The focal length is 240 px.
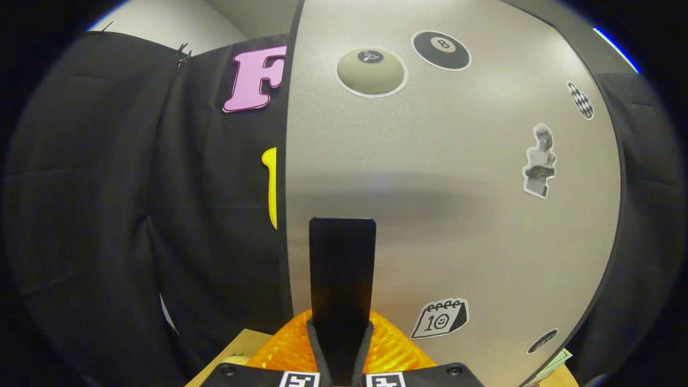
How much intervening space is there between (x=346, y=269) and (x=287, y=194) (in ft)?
0.216

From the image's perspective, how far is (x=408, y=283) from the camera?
0.446 feet

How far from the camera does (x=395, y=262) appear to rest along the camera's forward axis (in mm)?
136

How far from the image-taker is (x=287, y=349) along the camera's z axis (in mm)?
78

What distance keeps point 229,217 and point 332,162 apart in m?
0.457

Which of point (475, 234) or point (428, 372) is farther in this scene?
point (475, 234)

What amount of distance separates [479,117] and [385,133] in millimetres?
68

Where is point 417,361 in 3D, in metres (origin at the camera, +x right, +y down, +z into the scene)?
(0.032, 0.080, 0.068)

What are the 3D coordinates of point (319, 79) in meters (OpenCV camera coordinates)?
(-0.016, -0.087, 0.136)

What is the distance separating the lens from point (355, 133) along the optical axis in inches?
5.32

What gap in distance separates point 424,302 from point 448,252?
4.4cm

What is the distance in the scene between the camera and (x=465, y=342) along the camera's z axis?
0.133 meters

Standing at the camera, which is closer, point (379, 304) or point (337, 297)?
point (337, 297)

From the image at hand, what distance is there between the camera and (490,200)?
0.426ft

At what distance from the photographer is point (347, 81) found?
0.441 feet

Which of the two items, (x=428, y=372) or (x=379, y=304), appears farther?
(x=379, y=304)

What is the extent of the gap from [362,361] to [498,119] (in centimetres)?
18.1

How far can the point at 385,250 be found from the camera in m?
0.136

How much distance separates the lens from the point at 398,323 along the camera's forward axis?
0.138 m

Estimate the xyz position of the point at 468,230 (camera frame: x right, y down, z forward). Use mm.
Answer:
(81, 26, 132)

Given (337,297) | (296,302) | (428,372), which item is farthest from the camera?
(296,302)

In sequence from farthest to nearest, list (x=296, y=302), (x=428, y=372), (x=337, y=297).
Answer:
1. (x=296, y=302)
2. (x=337, y=297)
3. (x=428, y=372)

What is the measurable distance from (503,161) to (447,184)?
0.049 meters
